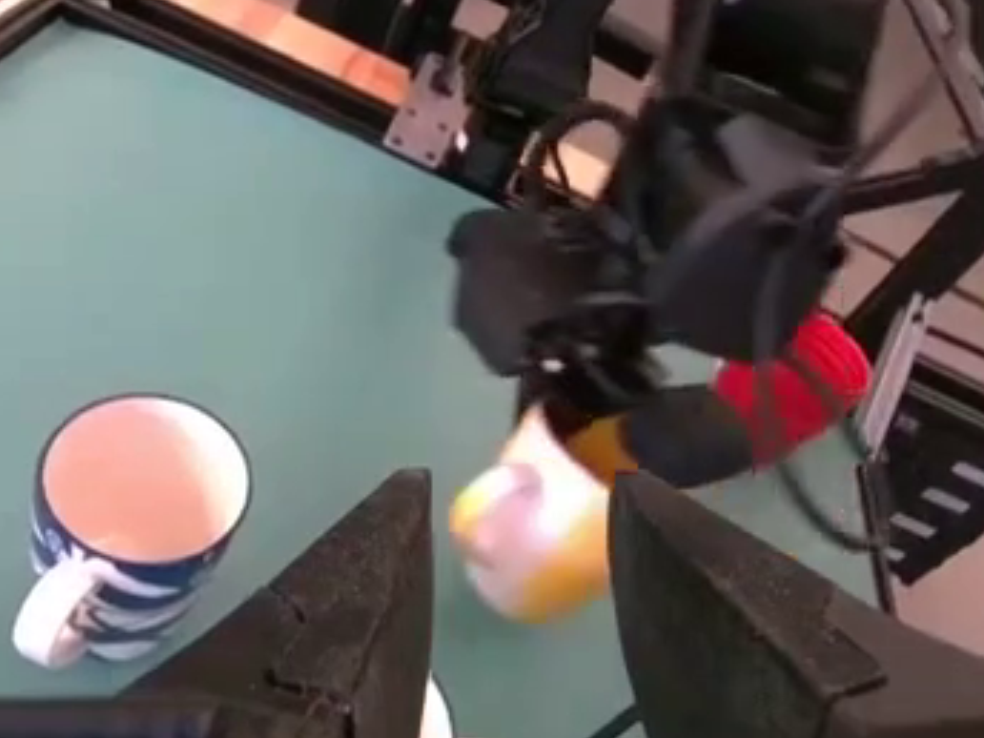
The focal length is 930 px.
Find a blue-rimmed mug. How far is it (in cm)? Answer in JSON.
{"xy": [141, 461], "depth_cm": 37.8}
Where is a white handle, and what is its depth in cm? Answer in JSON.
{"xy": [47, 639], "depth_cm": 34.3}
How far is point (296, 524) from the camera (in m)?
0.511
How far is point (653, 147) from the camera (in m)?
0.366
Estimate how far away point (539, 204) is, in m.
0.763
